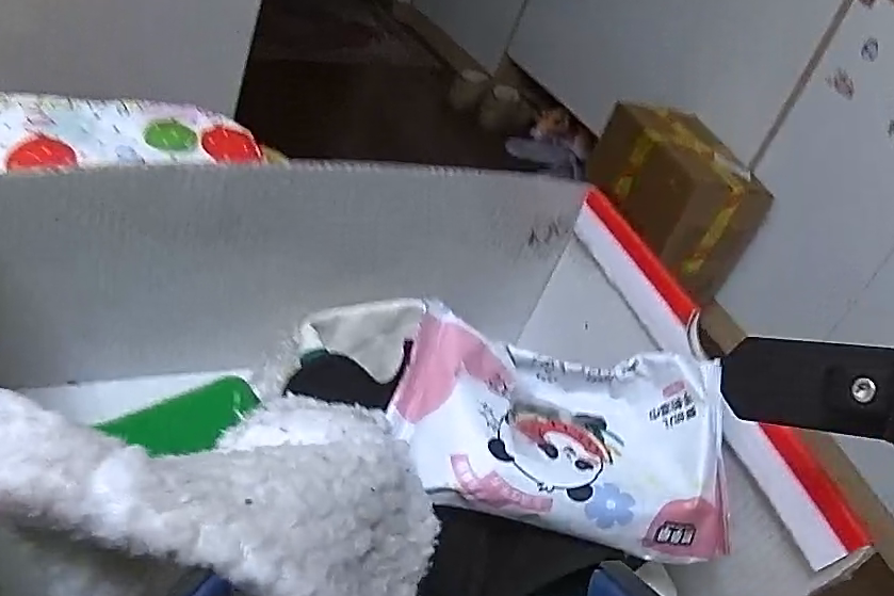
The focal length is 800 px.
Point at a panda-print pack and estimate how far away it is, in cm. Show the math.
Position in the image: (610, 457)
Endpoints: (393, 401), (721, 468)
Size in the image = √((721 - 393)² + (468 - 401)²) = 335 px
Physical size ≈ 11.7 cm
Distance = focal length × physical size / size in the image = 800 × 11.7 / 335 = 27.9 cm
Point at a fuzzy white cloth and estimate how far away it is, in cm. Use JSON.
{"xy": [308, 505], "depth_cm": 16.3}
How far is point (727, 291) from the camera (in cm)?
177.7
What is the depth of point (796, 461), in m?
0.261
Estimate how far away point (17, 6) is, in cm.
94.2
